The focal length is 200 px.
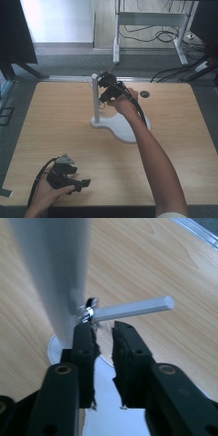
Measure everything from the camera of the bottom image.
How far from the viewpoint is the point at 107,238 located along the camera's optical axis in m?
0.30

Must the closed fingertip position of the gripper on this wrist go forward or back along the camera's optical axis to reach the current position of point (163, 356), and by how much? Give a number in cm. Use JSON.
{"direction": "forward", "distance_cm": 15.3}

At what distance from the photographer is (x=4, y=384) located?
227mm

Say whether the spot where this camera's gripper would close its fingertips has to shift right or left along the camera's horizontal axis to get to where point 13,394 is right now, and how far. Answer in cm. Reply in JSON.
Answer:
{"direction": "left", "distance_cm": 11.0}

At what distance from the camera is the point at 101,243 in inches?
11.77

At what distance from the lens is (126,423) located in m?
0.23

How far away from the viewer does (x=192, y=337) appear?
10.98 inches

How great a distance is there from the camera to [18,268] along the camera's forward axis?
26.9 cm

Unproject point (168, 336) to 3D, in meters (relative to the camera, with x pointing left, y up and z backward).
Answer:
(-0.078, -0.013, -0.274)

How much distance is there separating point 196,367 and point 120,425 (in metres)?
0.12

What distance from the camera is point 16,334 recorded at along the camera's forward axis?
0.24 metres

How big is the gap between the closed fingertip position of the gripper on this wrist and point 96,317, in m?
0.02

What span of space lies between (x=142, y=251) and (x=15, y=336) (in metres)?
0.22

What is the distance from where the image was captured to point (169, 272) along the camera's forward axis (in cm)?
30.1

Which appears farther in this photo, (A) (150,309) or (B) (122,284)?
(B) (122,284)

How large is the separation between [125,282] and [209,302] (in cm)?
12.2

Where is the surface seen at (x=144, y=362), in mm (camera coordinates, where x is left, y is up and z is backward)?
(-13, -14, -78)

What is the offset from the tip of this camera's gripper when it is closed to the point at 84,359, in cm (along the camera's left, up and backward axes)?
(0.5, -0.6, 3.7)

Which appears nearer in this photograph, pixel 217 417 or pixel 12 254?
pixel 217 417

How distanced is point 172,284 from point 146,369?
24.3 centimetres

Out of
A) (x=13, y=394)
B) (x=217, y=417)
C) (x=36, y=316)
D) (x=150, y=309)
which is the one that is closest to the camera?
(x=217, y=417)

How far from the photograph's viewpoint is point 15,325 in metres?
0.25

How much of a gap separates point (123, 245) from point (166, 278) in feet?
0.27

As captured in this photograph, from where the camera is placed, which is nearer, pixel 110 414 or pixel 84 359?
pixel 84 359

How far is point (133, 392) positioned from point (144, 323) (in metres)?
0.20

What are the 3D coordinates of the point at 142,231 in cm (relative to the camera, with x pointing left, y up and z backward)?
(-5.1, 14.8, -31.5)

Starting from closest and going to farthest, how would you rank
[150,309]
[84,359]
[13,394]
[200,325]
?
[84,359] → [150,309] → [13,394] → [200,325]
